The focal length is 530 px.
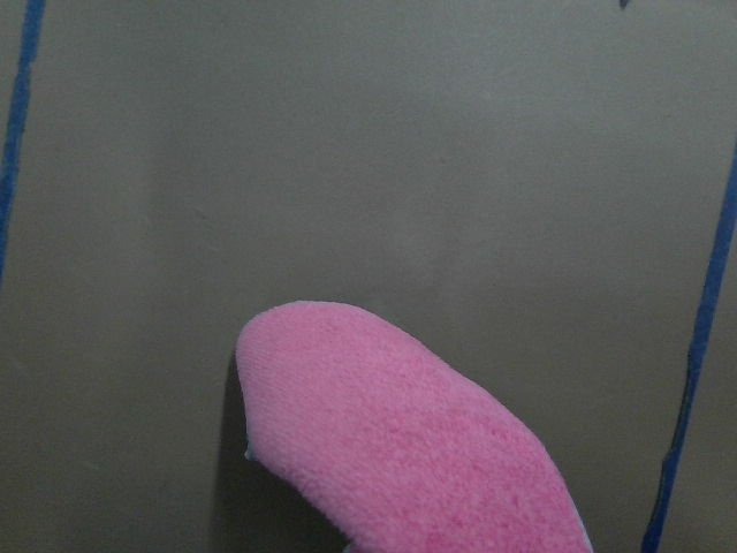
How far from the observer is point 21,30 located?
246 millimetres

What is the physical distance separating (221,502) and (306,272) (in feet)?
0.42

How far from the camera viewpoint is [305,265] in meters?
0.26

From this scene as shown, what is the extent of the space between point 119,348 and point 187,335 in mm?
34

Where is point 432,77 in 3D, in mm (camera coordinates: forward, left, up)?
(257, -30, 95)

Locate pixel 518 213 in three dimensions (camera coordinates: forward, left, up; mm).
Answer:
(266, -74, 31)

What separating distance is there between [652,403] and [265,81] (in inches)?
10.12

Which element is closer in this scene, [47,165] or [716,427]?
[47,165]

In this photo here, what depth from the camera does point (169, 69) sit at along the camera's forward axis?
0.25m

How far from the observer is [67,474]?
0.27 metres

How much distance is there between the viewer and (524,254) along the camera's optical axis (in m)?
0.27

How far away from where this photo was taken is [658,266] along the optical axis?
0.27 metres

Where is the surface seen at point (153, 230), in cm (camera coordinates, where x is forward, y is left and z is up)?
(25.9, 10.5, 2.1)

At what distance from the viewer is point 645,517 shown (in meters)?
0.29

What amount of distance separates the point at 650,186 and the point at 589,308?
0.07 metres

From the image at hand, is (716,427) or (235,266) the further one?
(716,427)

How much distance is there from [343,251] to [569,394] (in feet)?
0.46

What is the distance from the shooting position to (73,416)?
0.27 meters

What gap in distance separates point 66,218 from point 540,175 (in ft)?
0.76

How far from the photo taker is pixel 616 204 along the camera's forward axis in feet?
0.88

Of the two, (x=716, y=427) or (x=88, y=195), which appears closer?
(x=88, y=195)
